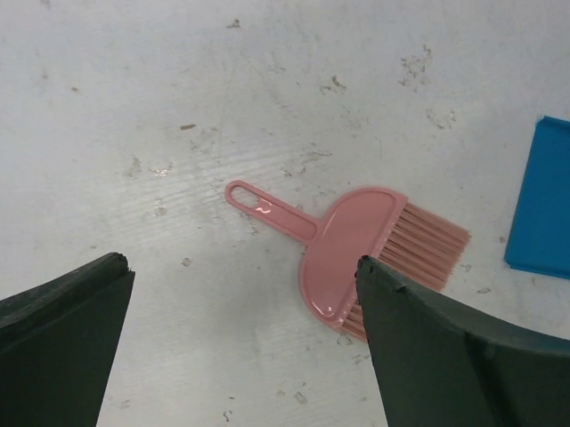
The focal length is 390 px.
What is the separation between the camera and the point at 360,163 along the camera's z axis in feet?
1.05

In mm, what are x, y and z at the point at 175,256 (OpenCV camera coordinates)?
(-89, 35, 308)

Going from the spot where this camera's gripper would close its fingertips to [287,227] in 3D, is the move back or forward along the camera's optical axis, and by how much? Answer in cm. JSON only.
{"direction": "forward", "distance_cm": 16.7}

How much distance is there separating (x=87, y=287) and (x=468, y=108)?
0.32 meters

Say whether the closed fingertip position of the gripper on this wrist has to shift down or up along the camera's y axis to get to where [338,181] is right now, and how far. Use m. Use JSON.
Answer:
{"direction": "up", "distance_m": 0.045}

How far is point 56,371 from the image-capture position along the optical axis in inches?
3.58

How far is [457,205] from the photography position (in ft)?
1.07

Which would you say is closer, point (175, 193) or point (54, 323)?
point (54, 323)

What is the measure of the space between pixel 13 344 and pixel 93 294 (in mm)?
36

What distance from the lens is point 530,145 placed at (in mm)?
333

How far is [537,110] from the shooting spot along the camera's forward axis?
0.33 meters

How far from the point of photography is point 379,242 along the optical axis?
1.052ft

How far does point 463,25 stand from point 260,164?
20.4 centimetres

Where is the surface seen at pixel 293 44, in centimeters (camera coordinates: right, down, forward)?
(0.6, -13.8, 31.8)

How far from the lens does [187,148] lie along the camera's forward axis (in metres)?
0.31

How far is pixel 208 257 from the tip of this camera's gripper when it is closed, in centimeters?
16.9

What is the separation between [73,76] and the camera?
0.993ft

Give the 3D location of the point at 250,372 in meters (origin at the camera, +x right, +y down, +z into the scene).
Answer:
(-0.028, 0.130, 0.311)

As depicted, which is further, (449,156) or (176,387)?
(449,156)

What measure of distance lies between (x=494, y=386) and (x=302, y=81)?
290 mm

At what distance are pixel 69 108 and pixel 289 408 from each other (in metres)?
0.30

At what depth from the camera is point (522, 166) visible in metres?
0.33

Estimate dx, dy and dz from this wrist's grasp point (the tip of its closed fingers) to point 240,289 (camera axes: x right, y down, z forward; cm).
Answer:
(-1.9, 4.3, 16.3)

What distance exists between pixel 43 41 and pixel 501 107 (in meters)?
0.38

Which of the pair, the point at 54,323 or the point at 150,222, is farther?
the point at 150,222
